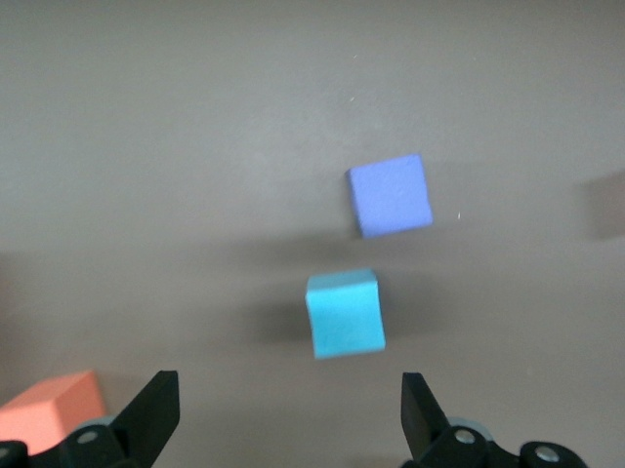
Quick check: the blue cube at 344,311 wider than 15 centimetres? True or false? false
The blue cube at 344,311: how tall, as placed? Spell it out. six centimetres
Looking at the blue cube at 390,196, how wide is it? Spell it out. six centimetres
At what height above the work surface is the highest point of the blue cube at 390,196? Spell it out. seven centimetres
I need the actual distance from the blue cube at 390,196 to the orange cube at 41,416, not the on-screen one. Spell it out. thirty-seven centimetres
